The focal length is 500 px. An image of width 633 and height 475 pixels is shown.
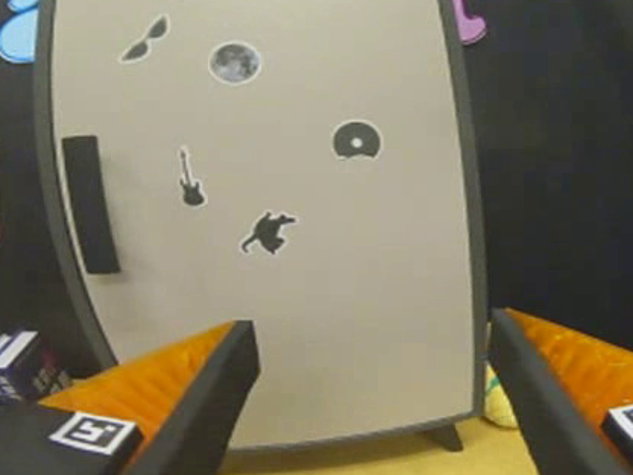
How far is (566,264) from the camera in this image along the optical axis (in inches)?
43.99

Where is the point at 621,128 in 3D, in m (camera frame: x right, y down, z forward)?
(0.737, -0.279, 1.013)

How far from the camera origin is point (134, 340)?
17.89 inches

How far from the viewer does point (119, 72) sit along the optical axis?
0.386 m

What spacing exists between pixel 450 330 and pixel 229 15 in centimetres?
40.9

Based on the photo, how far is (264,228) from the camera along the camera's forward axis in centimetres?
43.5

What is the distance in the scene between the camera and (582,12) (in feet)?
3.320

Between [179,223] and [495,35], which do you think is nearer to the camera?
[179,223]

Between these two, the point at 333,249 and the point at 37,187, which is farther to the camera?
the point at 37,187

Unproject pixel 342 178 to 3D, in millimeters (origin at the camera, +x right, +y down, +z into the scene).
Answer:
(22, -59, 433)

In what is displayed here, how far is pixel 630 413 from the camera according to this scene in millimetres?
83

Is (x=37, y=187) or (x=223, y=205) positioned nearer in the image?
(x=223, y=205)

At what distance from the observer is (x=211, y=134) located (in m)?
0.408

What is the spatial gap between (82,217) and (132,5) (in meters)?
0.219

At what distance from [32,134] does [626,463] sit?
3.055 feet

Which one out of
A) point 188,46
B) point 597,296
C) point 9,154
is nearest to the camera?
point 188,46

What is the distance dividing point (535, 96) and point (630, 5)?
0.366 m

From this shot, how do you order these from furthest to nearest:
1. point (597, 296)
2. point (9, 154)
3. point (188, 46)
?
point (597, 296) > point (9, 154) > point (188, 46)

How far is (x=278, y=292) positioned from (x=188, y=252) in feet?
0.296

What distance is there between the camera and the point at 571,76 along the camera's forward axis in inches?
40.67

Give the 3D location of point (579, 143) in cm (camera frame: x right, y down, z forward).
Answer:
(63.5, -24.3, 106.5)

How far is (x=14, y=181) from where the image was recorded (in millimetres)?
774

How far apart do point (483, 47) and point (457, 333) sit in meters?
0.784
